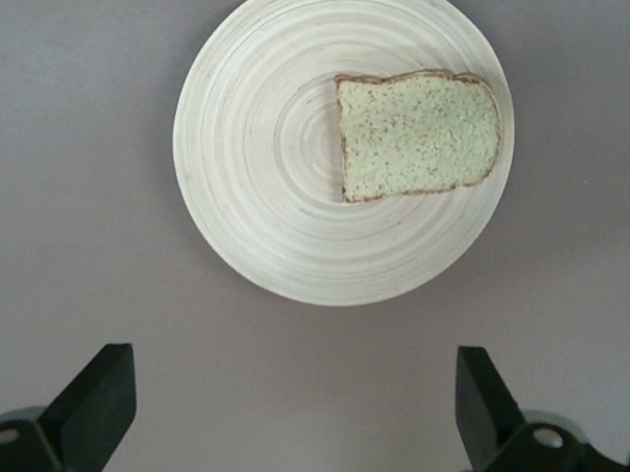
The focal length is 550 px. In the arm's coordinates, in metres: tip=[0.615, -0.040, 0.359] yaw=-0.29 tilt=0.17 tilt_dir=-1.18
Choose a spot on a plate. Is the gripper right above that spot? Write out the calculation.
Plate: pixel (271, 152)
Spot straight below the gripper: (278, 158)
Error right in the picture ≈ -0.006 m
Error up in the picture ≈ 0.007 m
Picture right, in the arm's axes = (cos(yaw), sin(yaw)) = (cos(-0.29), sin(-0.29)) = (0.958, -0.286)
Picture up, in the arm's axes = (-sin(yaw), cos(yaw)) = (0.286, 0.958)
Move = error right × picture right + error up × picture up = -0.006 × (0.958, -0.286) + 0.007 × (0.286, 0.958) = (-0.004, 0.008) m
New position = tip + move = (0.615, -0.040) + (-0.004, 0.008) = (0.611, -0.032) m
Distance to move = √((-0.004)² + 0.008²) = 0.009 m
Lined up (within 0.02 m)? 0.009 < 0.02, so yes
